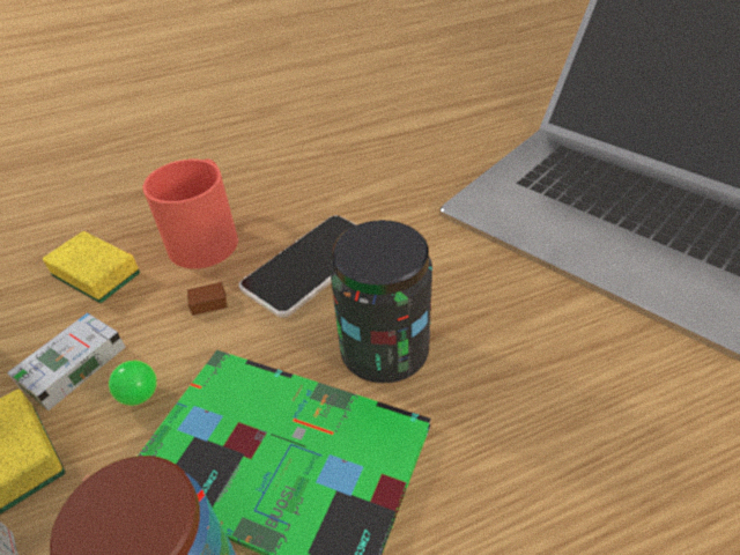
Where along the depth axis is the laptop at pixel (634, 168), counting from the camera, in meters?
0.734
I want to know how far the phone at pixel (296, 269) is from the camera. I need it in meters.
0.632
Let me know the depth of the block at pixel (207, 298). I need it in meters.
0.594
